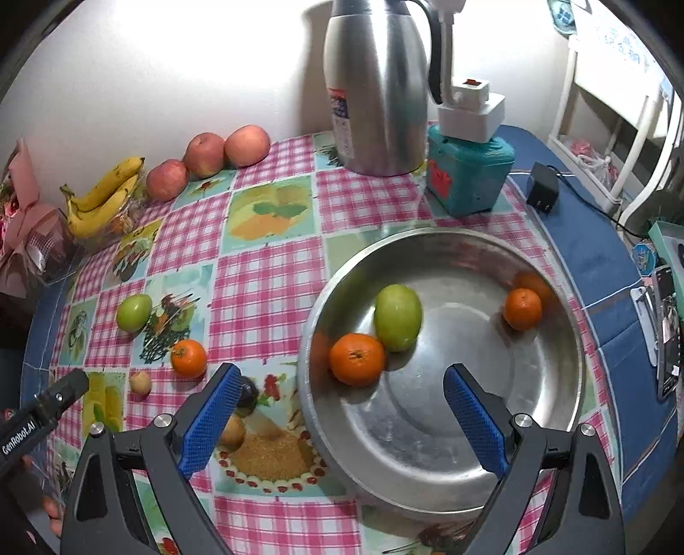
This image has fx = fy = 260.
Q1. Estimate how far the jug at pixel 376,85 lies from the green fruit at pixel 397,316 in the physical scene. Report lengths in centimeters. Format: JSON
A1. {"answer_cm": 24.1}

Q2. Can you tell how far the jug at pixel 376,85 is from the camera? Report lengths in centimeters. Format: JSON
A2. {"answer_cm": 21.3}

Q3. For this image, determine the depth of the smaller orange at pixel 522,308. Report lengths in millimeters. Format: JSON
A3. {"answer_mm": 179}

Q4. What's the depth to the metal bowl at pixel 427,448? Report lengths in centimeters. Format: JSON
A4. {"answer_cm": 16.5}

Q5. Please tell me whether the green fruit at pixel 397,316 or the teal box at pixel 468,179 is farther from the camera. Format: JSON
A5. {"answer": "teal box"}

